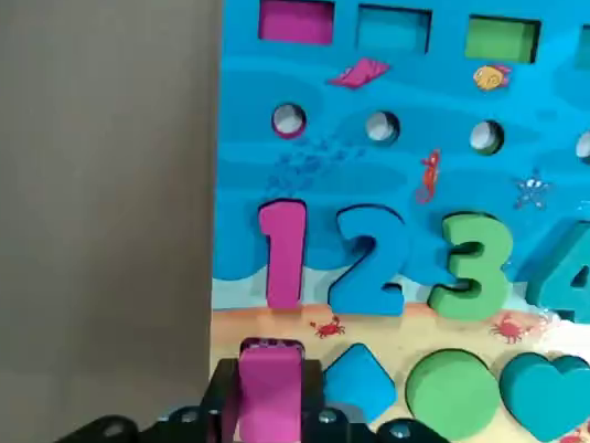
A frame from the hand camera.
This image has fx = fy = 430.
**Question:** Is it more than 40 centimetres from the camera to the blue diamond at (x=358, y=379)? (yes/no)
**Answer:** no

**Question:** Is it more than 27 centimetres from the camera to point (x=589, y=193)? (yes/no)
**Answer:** no

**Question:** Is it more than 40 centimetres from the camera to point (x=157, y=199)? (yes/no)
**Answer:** no

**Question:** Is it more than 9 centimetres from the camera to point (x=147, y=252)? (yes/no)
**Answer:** yes

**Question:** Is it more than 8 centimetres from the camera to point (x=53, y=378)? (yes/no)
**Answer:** yes

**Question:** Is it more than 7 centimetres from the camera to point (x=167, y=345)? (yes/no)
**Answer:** yes

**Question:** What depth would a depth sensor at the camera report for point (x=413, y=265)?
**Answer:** about 15.3 centimetres

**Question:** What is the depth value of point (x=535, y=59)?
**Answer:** about 14.7 centimetres

